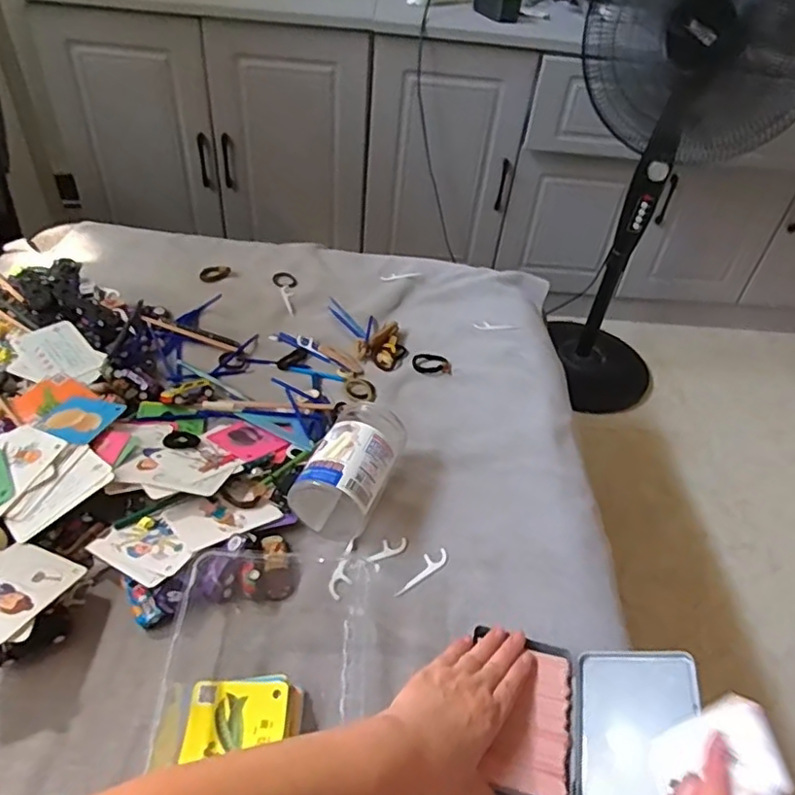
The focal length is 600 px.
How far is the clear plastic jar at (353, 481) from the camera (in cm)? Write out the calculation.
Edge pixels: (377, 404), (314, 531)
Real size ≈ 15.5 cm
Size in pixels = sqrt((377 - 314)^2 + (531 - 404)^2) = 142 px
Depth = focal length * real size / size in pixels = 600 * 15.5 / 142 = 65.5 cm
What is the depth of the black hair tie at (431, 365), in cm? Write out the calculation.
Edge pixels: (411, 364), (451, 364)
Real size ≈ 5.6 cm
Size in pixels = 451 - 411 = 40 px
Depth = focal length * real size / size in pixels = 600 * 5.6 / 40 = 84.0 cm
